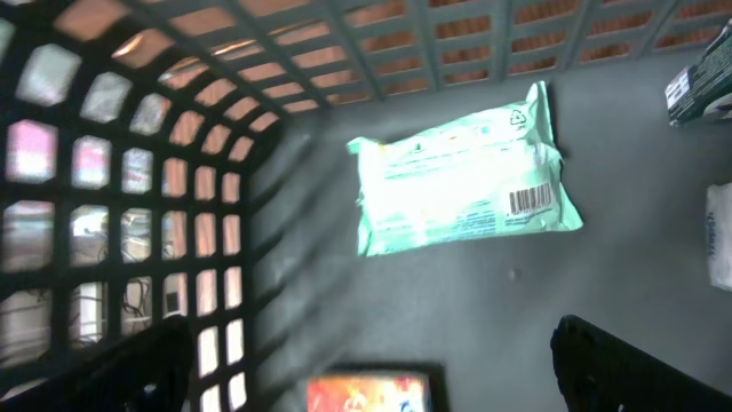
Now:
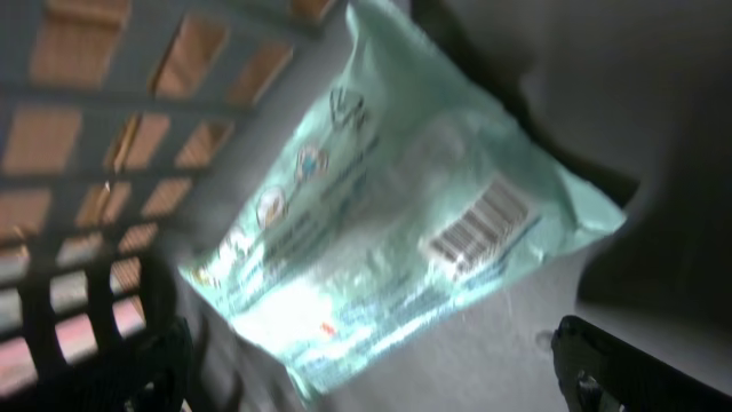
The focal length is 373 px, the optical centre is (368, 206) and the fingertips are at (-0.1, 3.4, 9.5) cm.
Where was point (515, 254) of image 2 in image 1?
[535, 218]
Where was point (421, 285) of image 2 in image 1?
[490, 211]
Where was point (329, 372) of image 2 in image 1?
[401, 238]
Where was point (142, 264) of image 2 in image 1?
[273, 124]
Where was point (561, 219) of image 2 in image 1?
[558, 214]
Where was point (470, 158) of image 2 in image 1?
[544, 168]
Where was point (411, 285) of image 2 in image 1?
[485, 208]
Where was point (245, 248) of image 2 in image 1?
[422, 148]
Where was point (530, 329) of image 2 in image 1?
[512, 263]
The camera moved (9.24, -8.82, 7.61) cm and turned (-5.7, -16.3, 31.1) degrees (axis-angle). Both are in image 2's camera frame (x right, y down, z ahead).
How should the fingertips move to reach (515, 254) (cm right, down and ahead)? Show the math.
In image 1: (535, 218)
Lens distortion: small
Corrected for the turn = (535, 218) rotated by (5.7, 16.3, -31.1) degrees = (650, 42)
Parallax in y = 42 - 254 = -212 px
Pixels from centre = 42 - 206 = -164 px
Depth = (focal length * move down - pixels from centre * move ahead) / parallax = (373 * (-8.82) - (-164) * 7.61) / (-212) = (-3289.86 - (-1248.04)) / (-212) = -2041.82 / (-212) = 9.6 cm
Right of the camera = (x - centre x) * depth / focal length = (515 - 368) * 9.6 / 373 = 3.8 cm
Down from the camera = (y - centre y) * depth / focal length = (254 - 206) * 9.6 / 373 = 1.2 cm
From the fingertips = (right, down, depth) - fingertips = (3.8, 1.2, 9.6) - (-0.1, 3.4, 9.5) = (3.9, -2.2, 0.1) cm
If I closed now, would that point be between the fingertips? no
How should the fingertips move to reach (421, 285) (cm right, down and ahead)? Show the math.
In image 1: (490, 211)
Lens distortion: small
Corrected for the turn = (490, 211) rotated by (5.7, 16.3, -31.1) degrees = (591, 68)
Parallax in y = 68 - 285 = -217 px
Pixels from centre = 68 - 206 = -138 px
Depth = (focal length * move down - pixels from centre * move ahead) / parallax = (373 * (-8.82) - (-138) * 7.61) / (-217) = (-3289.86 - (-1050.18)) / (-217) = -2239.68 / (-217) = 10.3 cm
Right of the camera = (x - centre x) * depth / focal length = (421 - 368) * 10.3 / 373 = 1.5 cm
Down from the camera = (y - centre y) * depth / focal length = (285 - 206) * 10.3 / 373 = 2.2 cm
From the fingertips = (right, down, depth) - fingertips = (1.5, 2.2, 10.3) - (-0.1, 3.4, 9.5) = (1.6, -1.2, 0.8) cm
If I closed now, would that point be between the fingertips? maybe
